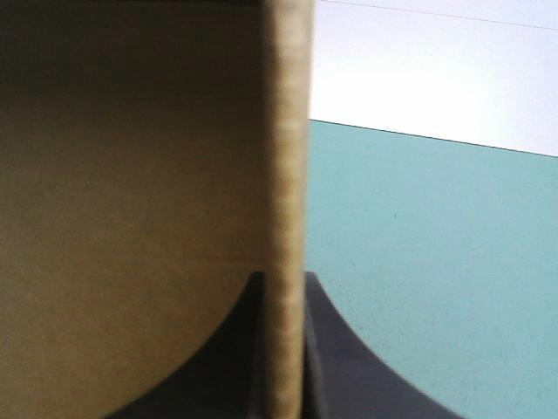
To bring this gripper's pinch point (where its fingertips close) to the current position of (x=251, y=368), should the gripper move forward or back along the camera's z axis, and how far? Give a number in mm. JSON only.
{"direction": "back", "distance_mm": 49}

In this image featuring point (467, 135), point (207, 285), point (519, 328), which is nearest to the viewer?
point (207, 285)

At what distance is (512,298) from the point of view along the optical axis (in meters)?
0.470

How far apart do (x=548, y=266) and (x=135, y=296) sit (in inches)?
19.40

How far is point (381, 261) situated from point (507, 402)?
175mm

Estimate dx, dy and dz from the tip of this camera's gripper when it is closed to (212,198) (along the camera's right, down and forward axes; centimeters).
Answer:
(-2.6, -2.9, 4.1)

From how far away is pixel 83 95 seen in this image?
166 millimetres

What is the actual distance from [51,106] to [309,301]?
0.427 feet

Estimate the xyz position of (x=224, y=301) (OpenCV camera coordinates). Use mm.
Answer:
(-20, 43, 163)

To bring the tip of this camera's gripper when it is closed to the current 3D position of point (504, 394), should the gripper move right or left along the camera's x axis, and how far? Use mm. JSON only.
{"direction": "right", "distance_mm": 214}

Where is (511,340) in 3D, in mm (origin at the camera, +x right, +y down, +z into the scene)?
(238, 154, 443)

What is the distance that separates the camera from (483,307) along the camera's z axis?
463 millimetres

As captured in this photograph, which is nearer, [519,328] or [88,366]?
[88,366]

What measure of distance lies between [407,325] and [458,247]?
0.119 meters

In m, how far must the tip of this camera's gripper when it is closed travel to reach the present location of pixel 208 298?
0.050

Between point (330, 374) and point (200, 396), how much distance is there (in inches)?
0.85

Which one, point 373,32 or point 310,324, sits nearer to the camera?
point 310,324

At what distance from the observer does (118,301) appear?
164 mm

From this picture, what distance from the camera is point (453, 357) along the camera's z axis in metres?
0.431

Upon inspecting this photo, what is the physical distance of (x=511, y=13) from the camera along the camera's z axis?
524 millimetres

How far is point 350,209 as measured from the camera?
52.8 centimetres

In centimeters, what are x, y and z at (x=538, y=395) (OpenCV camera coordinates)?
(24.9, 19.7, 41.3)

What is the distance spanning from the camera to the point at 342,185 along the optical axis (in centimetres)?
54.9

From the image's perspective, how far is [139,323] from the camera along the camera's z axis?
0.535 feet

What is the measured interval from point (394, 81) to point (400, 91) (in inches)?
0.63

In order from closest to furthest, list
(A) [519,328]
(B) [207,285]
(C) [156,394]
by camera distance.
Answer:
(C) [156,394], (B) [207,285], (A) [519,328]

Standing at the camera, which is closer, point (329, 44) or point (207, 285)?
point (207, 285)
